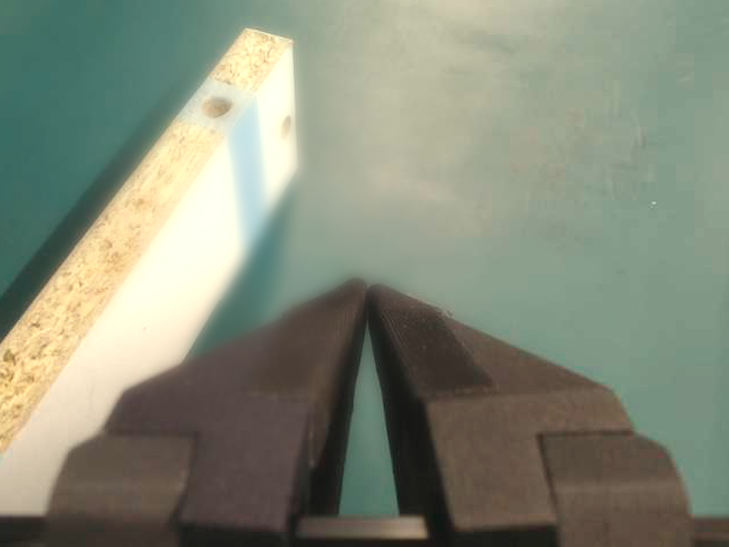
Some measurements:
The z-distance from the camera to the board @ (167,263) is 7 inches.
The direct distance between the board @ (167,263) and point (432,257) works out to 3 inches.
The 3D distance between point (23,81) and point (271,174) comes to 5 inches.
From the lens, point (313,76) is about 11 inches away.
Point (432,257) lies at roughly 9 inches from the camera.
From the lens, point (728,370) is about 8 inches away.
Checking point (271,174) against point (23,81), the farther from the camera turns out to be point (23,81).
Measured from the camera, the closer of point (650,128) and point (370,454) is point (370,454).
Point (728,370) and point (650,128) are 4 inches apart.
